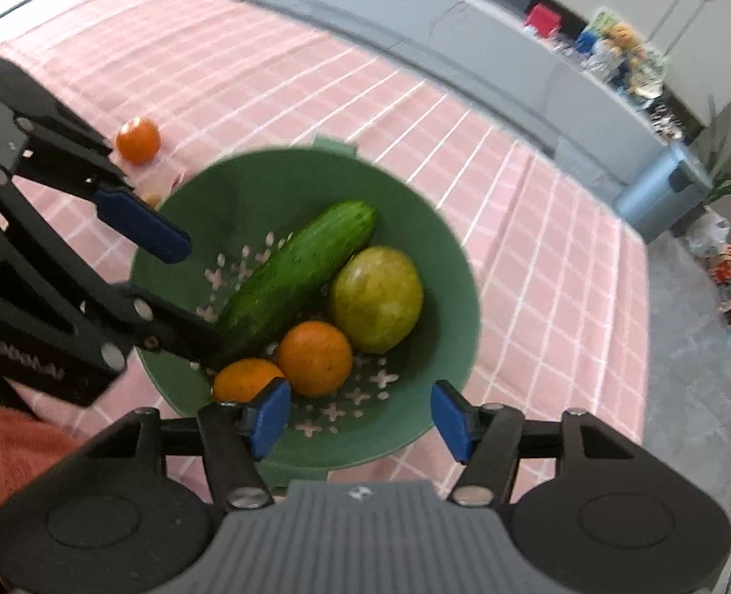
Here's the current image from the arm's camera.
The distance from the camera to the spot at pixel [327, 39] comes out to 48 centimeters.
Comparing the spot at pixel [474, 211] with the spot at pixel [582, 210], the object at greater depth is the spot at pixel [582, 210].
The offset in depth of the spot at pixel [171, 85] relative to the spot at pixel [386, 212] is 9 centimeters.
From where the picture was taken, the spot at pixel [72, 145] is about 11 centimeters away.
